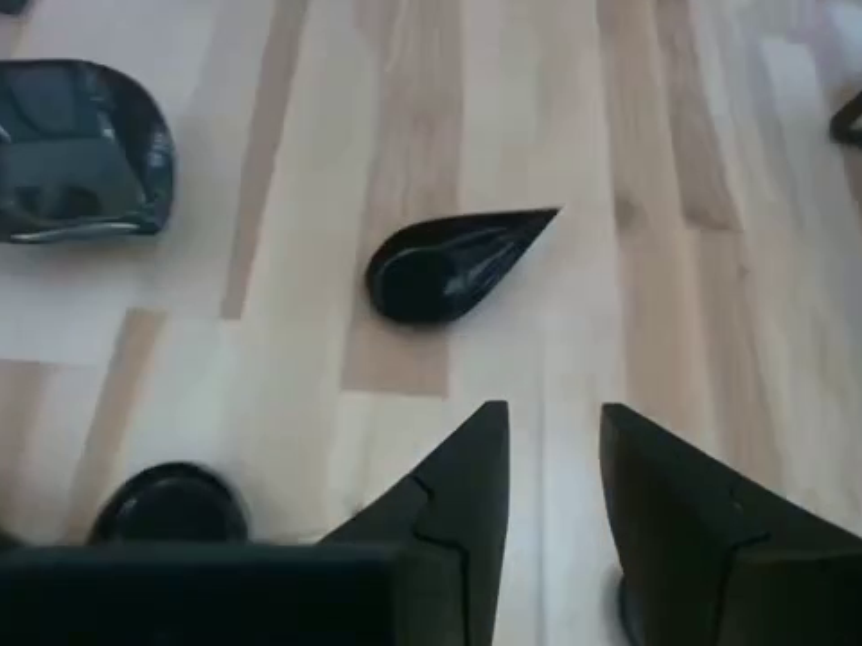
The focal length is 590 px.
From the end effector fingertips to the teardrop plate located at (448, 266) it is 170 mm.
